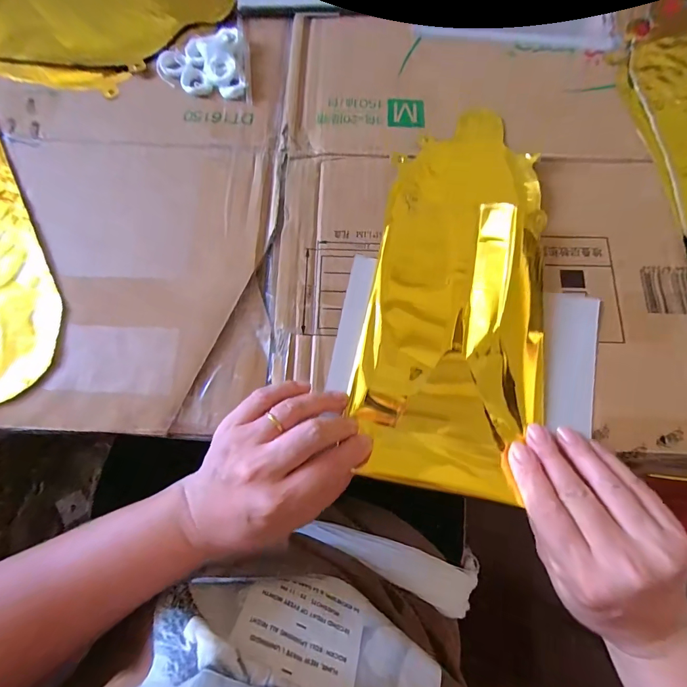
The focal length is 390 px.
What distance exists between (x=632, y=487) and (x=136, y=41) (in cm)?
60.4

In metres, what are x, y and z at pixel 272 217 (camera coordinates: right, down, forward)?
(-0.060, -0.107, 0.332)

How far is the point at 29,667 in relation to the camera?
20.5 cm

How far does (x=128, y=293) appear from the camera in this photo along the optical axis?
0.302 meters

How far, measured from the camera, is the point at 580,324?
29.8cm

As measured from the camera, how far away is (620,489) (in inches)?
9.32

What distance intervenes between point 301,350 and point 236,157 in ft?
0.613

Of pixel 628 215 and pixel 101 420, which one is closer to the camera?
pixel 101 420

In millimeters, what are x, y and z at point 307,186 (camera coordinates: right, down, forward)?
(-31, -135, 339)

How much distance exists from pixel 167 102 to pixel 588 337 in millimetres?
424

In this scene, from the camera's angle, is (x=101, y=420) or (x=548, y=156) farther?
(x=548, y=156)

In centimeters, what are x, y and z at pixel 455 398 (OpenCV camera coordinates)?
(8.3, 4.1, 29.0)

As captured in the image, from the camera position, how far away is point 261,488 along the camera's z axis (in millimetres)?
224

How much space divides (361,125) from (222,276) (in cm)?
19.0

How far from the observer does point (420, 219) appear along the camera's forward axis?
323 millimetres

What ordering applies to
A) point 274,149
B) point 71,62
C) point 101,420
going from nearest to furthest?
point 101,420 → point 274,149 → point 71,62

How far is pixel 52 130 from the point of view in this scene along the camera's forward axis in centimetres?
36.5

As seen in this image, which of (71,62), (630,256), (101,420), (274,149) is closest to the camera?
(101,420)

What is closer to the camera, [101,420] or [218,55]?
[101,420]

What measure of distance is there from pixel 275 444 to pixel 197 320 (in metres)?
0.124

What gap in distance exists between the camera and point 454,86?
380 mm

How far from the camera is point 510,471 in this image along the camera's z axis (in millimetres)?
263

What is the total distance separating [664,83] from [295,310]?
0.419 meters
